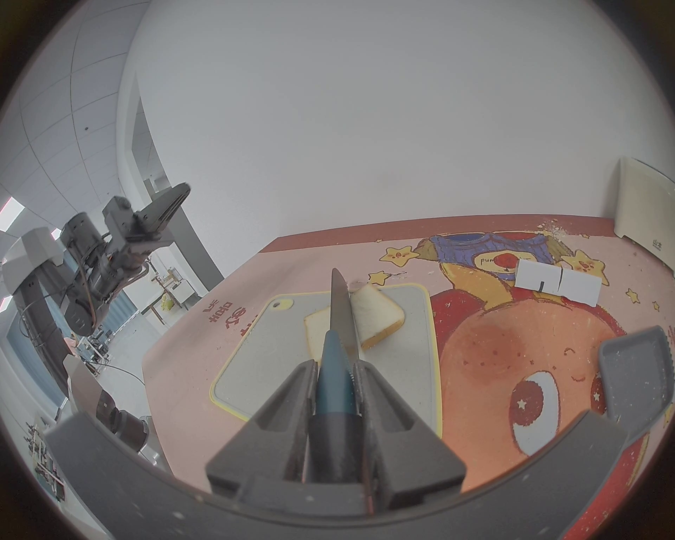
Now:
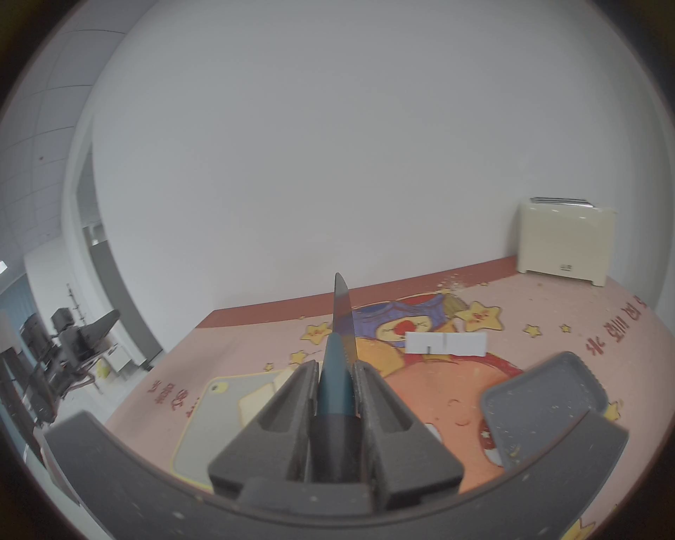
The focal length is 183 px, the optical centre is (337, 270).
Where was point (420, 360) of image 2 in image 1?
[531, 297]
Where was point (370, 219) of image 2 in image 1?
[469, 136]
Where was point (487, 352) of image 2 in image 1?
[598, 304]
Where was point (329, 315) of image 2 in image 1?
[412, 240]
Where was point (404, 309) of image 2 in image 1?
[503, 242]
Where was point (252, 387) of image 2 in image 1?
[321, 305]
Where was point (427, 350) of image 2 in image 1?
[539, 287]
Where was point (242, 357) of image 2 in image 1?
[310, 276]
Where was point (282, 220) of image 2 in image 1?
[363, 132]
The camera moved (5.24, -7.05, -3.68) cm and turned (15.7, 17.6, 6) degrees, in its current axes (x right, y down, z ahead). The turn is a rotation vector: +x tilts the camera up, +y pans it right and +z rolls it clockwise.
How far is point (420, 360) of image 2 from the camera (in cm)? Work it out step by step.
In image 1: (531, 297)
Lens distortion: too large to triangulate
Depth ≈ 22.8 cm
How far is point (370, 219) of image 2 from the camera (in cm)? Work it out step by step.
In image 1: (469, 136)
Lens distortion: too large to triangulate
Depth ≈ 40.3 cm
